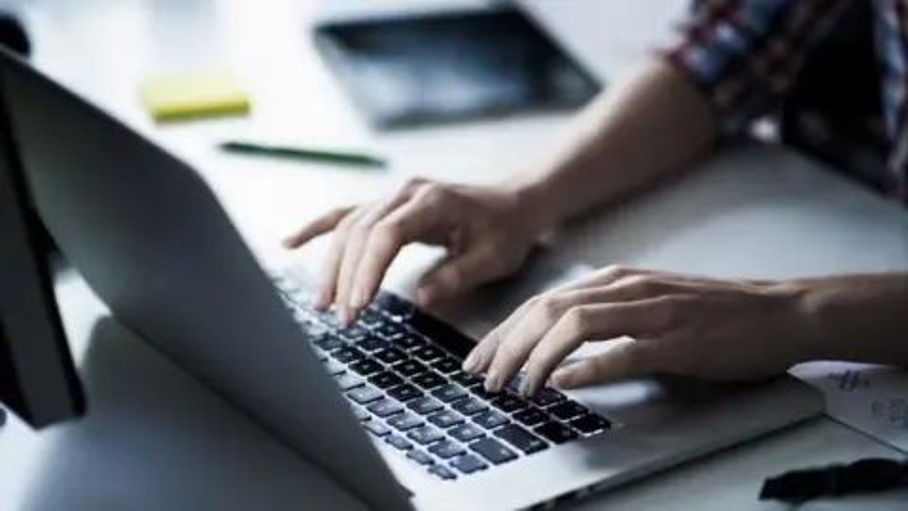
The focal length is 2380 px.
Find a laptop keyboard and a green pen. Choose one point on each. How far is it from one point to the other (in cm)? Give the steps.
Laptop keyboard: pixel (430, 390), depth ≈ 131.9 cm
Green pen: pixel (305, 154), depth ≈ 166.8 cm
Offset in the image plane ≈ 17.2 cm
Depth offset = 166.8 - 131.9 = 34.9 cm
Total distance = √(offset in the image plane² + depth offset²) = √(17.2² + 34.9²) = 38.9 cm
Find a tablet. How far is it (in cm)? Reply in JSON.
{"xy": [451, 67], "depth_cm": 183.9}
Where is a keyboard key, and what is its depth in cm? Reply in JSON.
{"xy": [521, 438], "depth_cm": 127.0}
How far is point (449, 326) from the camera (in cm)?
140.4
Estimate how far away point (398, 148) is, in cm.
169.5
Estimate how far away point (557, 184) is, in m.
1.58
